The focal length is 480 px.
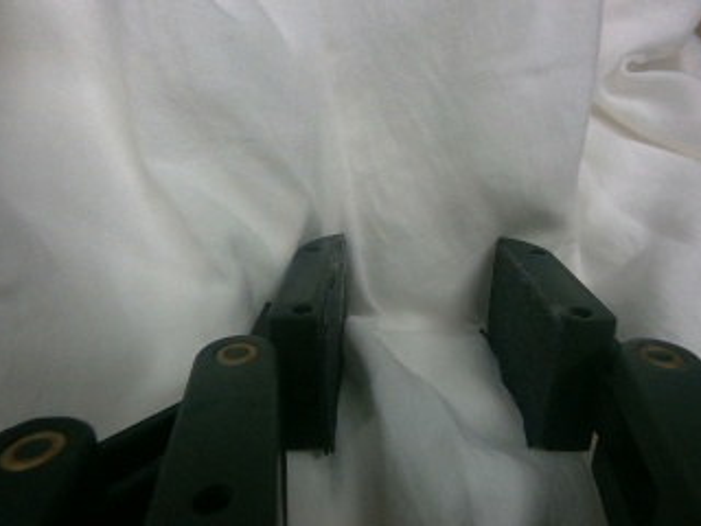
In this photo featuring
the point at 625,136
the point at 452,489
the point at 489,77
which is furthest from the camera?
the point at 625,136

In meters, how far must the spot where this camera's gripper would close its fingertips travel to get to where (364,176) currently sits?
0.033

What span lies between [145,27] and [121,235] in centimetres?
5.5

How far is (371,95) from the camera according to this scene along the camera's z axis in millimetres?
119

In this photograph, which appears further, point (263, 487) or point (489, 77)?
point (489, 77)

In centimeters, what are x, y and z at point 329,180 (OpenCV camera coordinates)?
(-0.5, -2.1, 12.0)

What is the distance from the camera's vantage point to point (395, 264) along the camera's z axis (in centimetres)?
11.9

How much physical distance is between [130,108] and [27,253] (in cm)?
4.7

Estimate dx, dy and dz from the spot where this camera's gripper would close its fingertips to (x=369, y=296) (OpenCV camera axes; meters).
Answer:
(-0.011, 0.001, 0.007)

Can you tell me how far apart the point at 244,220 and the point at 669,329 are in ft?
0.362

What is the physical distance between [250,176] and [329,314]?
5.3 cm

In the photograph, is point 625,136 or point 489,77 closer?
point 489,77

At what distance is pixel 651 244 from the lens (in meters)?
0.125

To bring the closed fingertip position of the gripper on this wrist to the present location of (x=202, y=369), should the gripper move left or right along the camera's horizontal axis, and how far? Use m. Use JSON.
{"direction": "left", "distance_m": 0.037}

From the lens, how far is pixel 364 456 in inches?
3.70

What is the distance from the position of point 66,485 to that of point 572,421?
0.240 feet

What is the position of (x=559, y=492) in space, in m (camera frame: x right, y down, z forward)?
(0.037, 0.040, 0.081)

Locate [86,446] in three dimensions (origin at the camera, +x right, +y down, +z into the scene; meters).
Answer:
(-0.032, 0.022, 0.060)

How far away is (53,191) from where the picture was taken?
135 millimetres

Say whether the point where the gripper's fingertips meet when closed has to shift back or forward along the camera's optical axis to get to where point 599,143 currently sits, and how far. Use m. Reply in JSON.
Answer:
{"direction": "forward", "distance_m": 0.034}

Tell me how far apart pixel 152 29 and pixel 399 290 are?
3.58 inches

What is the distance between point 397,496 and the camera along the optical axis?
86mm

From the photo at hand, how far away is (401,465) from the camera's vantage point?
8.8 centimetres

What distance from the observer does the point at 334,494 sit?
93mm

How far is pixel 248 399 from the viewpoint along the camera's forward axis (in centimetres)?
6.4

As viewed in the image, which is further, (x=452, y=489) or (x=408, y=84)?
(x=408, y=84)

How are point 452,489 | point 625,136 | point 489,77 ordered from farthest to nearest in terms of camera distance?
point 625,136
point 489,77
point 452,489
